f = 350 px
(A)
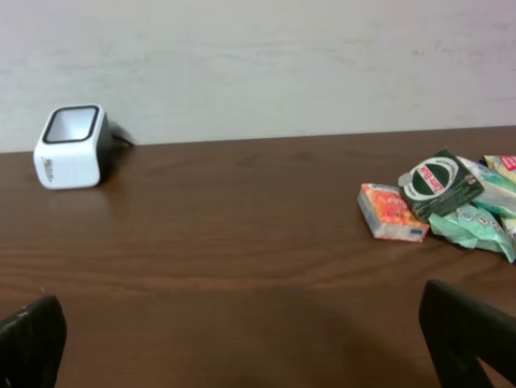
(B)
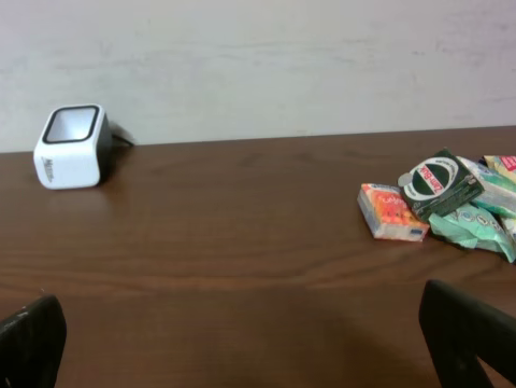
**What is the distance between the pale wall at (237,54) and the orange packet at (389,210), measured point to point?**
approx. 0.322 m

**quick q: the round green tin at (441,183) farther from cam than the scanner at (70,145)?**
no

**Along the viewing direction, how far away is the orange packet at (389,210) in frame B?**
approx. 0.373 m

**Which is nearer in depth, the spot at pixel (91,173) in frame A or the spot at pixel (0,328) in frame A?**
the spot at pixel (0,328) in frame A

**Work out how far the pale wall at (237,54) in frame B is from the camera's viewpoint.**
approx. 0.526 m

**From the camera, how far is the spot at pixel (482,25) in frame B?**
approx. 0.529 m

